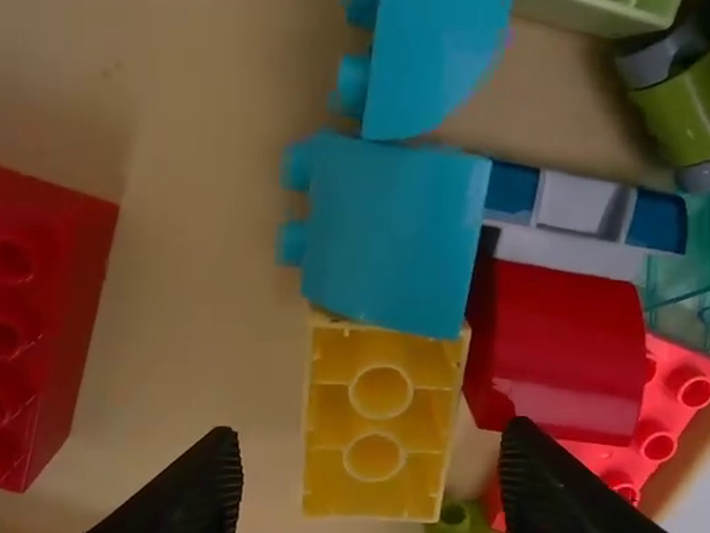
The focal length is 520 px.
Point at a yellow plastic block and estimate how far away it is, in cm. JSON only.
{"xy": [378, 438], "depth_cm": 11.6}
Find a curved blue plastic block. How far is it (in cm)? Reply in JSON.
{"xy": [389, 233], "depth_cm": 9.1}
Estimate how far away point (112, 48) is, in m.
0.107
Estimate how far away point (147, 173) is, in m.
0.115
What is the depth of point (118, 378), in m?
0.130
